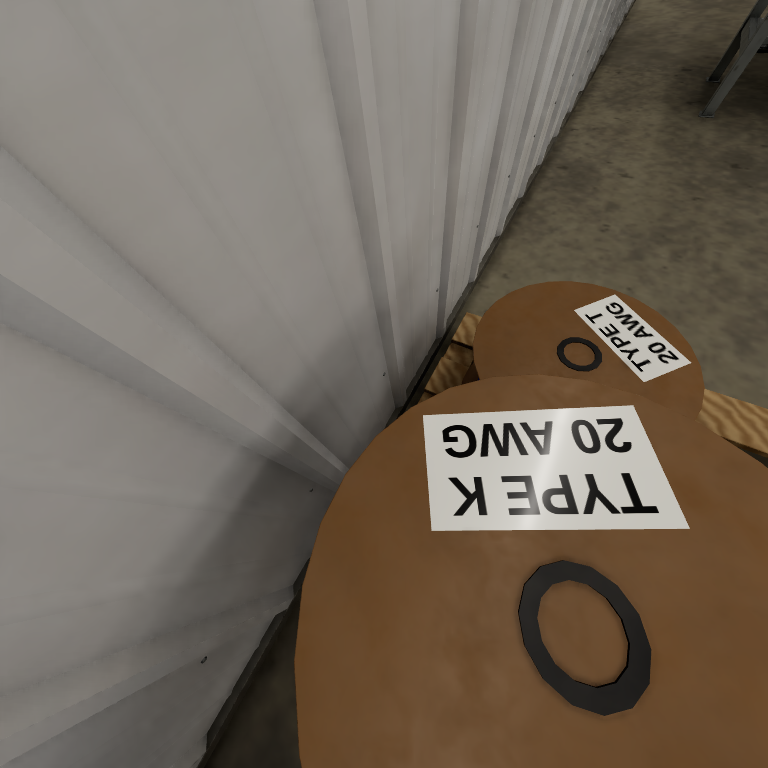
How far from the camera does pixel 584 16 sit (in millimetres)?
1045

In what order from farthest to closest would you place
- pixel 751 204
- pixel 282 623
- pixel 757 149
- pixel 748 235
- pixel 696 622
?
pixel 757 149, pixel 751 204, pixel 748 235, pixel 282 623, pixel 696 622

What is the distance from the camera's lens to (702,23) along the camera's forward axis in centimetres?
219.5

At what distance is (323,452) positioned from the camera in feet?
1.762

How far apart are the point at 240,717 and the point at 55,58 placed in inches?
42.19

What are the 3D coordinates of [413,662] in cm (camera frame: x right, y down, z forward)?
(2.1, 20.0, 20.3)

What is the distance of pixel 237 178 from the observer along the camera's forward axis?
221 mm

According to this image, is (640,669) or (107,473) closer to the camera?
(640,669)

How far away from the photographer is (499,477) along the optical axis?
0.833ft

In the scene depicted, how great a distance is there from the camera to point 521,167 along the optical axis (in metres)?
1.157

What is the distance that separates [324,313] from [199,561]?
36.0 centimetres

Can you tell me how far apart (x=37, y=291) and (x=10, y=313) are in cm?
2.1

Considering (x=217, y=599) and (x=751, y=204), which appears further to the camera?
(x=751, y=204)

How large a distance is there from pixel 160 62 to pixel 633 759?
0.495 meters

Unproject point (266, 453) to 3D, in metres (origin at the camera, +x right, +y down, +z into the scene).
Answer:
(-0.162, 0.096, 0.390)

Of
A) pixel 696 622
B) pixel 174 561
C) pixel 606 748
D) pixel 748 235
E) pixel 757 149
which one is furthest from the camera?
pixel 757 149

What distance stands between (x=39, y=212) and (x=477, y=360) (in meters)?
0.589

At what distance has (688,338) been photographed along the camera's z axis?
96.8 centimetres

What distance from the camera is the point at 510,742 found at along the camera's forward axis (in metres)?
0.180

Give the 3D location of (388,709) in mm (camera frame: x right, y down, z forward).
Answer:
(3, 222, 193)

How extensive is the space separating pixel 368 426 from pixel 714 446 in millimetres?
603

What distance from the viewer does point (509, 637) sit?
0.668 ft
